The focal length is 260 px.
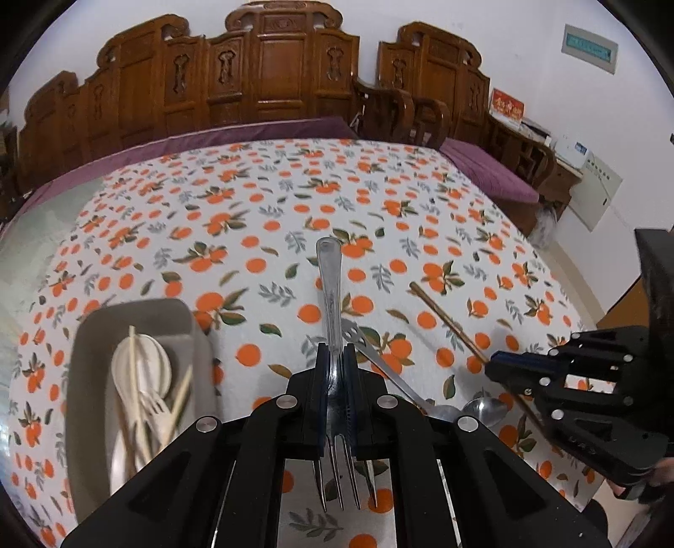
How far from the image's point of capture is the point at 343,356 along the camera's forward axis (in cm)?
11.3

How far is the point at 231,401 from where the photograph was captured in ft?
0.583

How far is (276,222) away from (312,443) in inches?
11.46

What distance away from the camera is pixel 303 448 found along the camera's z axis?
6.7 centimetres

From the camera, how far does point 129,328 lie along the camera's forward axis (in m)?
0.168

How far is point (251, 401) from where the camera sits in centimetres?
18.1

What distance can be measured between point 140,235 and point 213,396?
26.4cm

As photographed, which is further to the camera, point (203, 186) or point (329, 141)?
point (329, 141)

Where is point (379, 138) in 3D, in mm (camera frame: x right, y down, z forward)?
(143, -495, 760)

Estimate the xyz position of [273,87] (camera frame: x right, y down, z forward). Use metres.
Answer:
(-0.278, -0.877, 0.871)

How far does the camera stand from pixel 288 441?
0.220 ft

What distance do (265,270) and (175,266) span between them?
0.110 metres

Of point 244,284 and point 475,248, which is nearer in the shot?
point 244,284

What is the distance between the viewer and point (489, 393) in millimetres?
202

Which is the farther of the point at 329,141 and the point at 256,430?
the point at 329,141

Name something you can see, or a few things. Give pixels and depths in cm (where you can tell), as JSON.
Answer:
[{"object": "steel fork", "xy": [331, 294], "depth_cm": 15.3}, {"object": "grey tray", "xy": [89, 337]}]

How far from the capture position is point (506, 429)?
178 mm

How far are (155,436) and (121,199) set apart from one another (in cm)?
42.7
